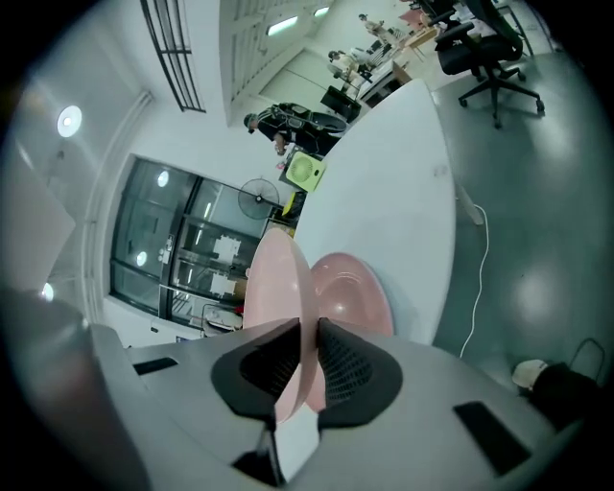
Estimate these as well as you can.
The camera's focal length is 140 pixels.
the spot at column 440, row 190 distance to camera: 0.15 meters
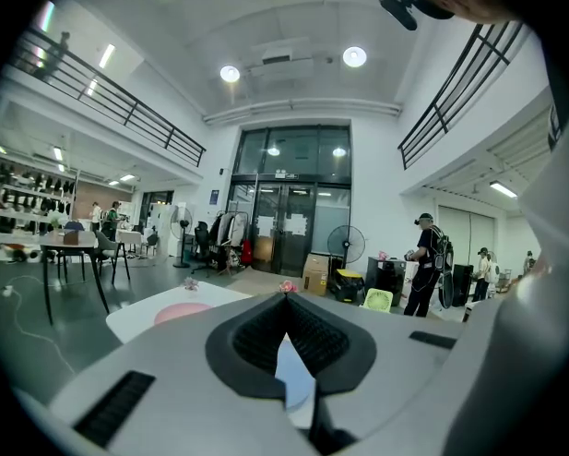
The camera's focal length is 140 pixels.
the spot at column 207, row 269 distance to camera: 3.08 meters
